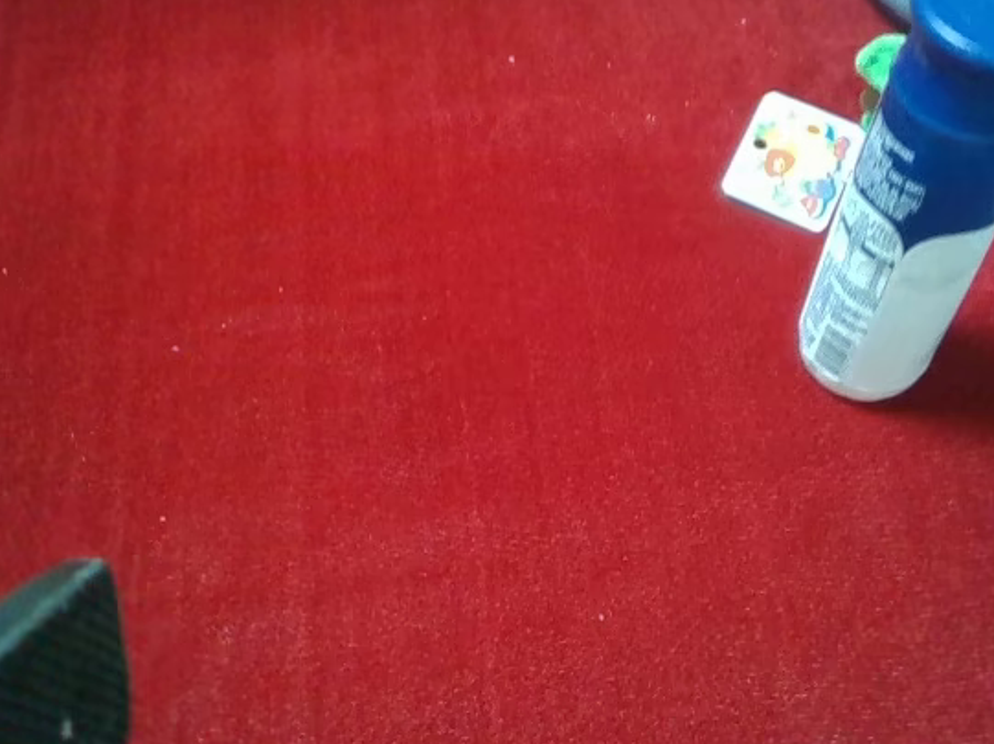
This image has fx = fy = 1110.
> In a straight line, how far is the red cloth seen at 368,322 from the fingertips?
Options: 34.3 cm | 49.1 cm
34.3 cm
